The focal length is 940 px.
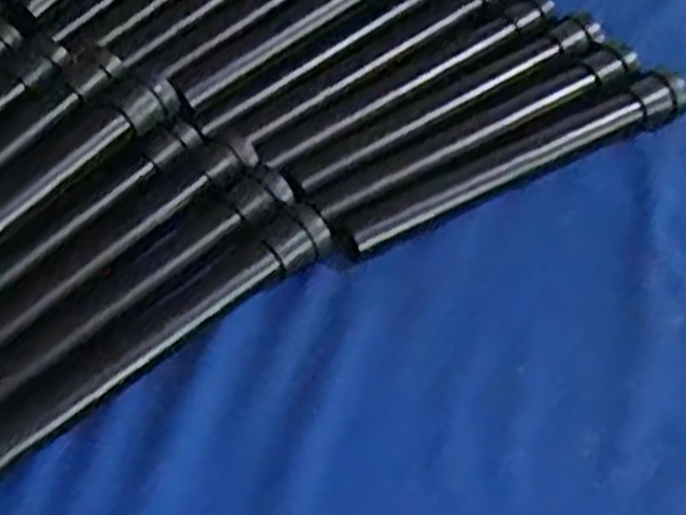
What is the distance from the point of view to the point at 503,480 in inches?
18.54

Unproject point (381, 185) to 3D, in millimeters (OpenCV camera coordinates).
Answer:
(23, -43, 561)

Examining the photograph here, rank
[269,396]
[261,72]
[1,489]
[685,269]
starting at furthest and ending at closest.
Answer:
[261,72] > [685,269] > [269,396] > [1,489]

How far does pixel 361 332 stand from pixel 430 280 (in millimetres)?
53

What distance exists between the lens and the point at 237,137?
1.866 ft

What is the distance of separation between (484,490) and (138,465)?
17.0cm

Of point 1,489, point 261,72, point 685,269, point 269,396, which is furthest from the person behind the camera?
point 261,72

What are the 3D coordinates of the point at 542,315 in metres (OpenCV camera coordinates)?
(0.111, 0.032, 0.529)

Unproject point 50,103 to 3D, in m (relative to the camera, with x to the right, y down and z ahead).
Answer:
(-0.170, -0.089, 0.542)

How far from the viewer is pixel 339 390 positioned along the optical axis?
0.495m

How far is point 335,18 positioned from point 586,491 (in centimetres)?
33.8

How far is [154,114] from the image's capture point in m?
0.546

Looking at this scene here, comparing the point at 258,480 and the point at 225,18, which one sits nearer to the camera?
the point at 258,480

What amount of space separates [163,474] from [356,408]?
0.336ft

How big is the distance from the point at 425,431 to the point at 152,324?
6.00 inches

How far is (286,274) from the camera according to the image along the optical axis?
52.5cm

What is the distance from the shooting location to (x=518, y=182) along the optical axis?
22.70 inches

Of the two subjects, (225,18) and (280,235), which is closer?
(280,235)

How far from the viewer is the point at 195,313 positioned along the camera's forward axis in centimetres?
50.0

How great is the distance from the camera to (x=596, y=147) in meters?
0.595

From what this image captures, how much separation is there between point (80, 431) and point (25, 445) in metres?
0.027

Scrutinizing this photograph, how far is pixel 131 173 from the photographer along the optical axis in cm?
54.3

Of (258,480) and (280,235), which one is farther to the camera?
(280,235)
